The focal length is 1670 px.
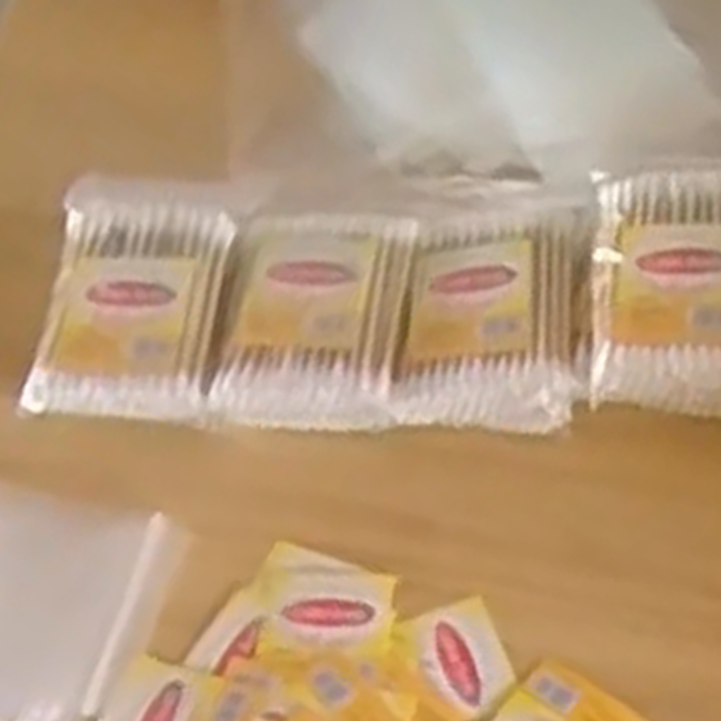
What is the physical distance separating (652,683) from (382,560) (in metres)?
0.094

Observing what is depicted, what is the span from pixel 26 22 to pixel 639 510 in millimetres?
316

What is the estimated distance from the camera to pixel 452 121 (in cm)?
60.2

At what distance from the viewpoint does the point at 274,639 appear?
0.507 meters

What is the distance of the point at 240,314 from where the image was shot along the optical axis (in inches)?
21.49

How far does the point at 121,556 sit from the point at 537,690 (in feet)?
0.440

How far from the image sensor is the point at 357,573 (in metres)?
0.520

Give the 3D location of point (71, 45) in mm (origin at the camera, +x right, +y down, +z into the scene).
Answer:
(-108, -118, 666)

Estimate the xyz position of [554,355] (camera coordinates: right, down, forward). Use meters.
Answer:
(0.060, -0.002, 0.515)

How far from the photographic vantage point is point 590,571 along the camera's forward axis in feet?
1.694

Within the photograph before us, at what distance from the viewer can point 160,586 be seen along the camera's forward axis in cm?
51.7

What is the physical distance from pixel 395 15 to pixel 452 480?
0.597 feet

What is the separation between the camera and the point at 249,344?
0.539 meters

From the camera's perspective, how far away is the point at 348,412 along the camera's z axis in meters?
0.525

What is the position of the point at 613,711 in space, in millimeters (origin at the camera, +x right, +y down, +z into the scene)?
(74, 104, 482)

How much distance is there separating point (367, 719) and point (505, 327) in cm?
13.1

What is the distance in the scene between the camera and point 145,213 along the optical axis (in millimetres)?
571

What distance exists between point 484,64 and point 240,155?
0.093m
